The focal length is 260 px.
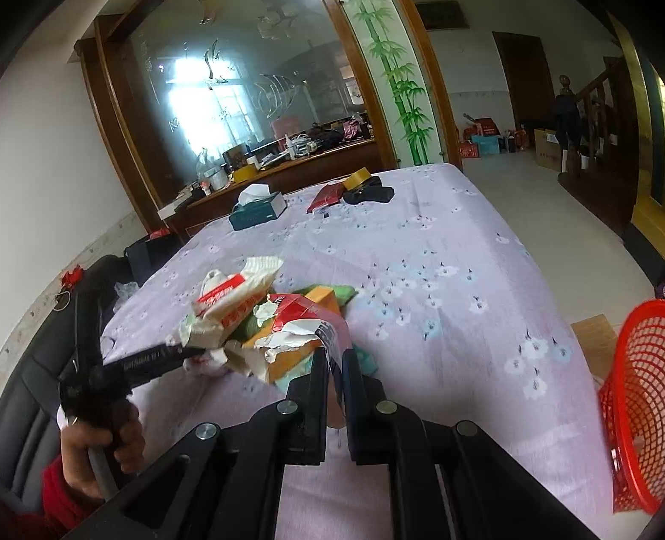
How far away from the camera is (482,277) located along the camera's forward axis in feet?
0.85

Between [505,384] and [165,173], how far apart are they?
5.673 ft

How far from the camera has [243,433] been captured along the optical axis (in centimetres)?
6.5

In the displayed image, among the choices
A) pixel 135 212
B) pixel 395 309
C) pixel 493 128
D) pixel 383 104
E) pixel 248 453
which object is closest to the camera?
pixel 248 453

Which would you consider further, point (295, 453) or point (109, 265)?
point (109, 265)

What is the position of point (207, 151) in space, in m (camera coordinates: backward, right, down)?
(-1.189, -0.662, -0.645)

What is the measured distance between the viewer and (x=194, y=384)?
0.27m

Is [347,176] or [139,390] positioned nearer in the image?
[139,390]

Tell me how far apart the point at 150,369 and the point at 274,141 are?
3.628 feet

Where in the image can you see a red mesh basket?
(642,401)

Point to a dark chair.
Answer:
(37, 376)

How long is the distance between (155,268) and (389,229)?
129.7 cm

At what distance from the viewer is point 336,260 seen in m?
0.40

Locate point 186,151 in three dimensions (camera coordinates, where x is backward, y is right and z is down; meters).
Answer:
(-1.239, -0.841, -0.705)

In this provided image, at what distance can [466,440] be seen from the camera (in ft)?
0.18

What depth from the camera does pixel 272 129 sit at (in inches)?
41.09

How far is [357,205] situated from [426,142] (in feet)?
2.11

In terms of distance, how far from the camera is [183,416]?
0.23 m

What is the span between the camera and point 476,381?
168 millimetres
